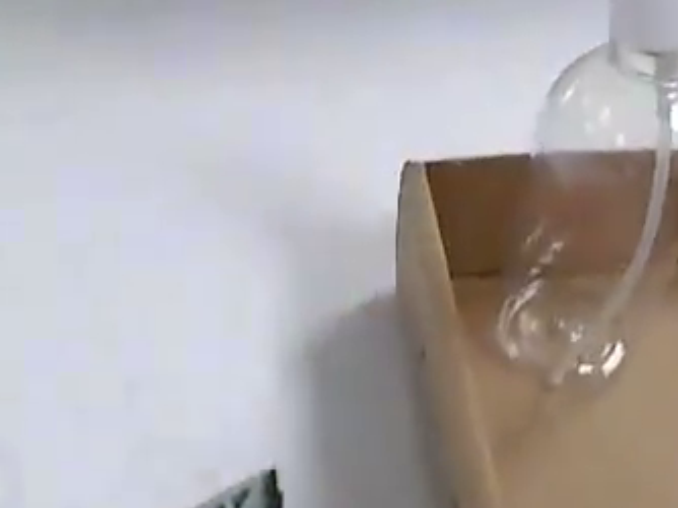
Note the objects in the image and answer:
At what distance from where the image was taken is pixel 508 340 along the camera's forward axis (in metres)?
0.268

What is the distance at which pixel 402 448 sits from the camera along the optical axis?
24.8cm

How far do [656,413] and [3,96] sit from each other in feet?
0.828

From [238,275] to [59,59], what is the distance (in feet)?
0.429

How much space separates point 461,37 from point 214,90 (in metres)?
0.102

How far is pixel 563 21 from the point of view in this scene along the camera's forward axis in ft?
1.246

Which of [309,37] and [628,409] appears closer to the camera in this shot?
[628,409]

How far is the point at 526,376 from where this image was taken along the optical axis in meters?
0.261

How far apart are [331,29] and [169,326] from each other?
157 mm

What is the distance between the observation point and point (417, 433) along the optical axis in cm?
25.1

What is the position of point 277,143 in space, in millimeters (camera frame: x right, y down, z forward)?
(-22, -39, 329)

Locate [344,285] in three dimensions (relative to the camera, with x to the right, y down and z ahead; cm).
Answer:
(0.2, 1.0, 28.6)

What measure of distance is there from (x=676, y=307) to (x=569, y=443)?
0.062m

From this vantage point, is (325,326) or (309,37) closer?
(325,326)

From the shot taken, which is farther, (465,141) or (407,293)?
(465,141)

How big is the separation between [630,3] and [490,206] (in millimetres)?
95

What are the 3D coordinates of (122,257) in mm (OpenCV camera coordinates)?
(-69, 1, 293)

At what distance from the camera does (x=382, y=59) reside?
0.362m

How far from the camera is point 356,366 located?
265mm

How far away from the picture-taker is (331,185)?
0.316 m

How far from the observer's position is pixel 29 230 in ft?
0.982
